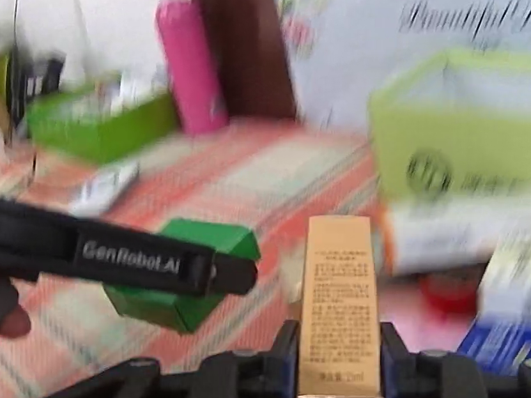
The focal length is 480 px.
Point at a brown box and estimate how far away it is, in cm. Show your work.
Location: (339, 335)
Opposite edges: (300, 332), (379, 332)
Apparent size = 379 - 300 = 79 px
Actual size: about 2.1 cm
Depth = focal length * actual size / apparent size = 480 * 2.1 / 79 = 12.8 cm
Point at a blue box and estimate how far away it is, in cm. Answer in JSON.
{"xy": [499, 346], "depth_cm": 19.8}
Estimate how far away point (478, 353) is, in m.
0.197
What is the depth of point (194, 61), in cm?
58.9
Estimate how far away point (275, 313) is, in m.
0.302
